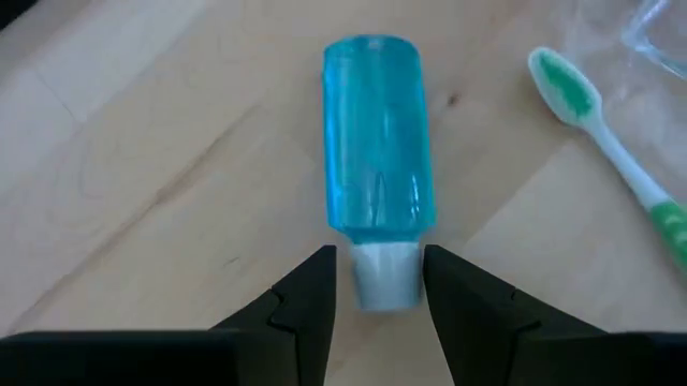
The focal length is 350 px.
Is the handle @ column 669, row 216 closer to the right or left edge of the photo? right
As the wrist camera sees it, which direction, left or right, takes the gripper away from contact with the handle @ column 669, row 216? left
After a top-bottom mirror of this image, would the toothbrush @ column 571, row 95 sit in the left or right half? right
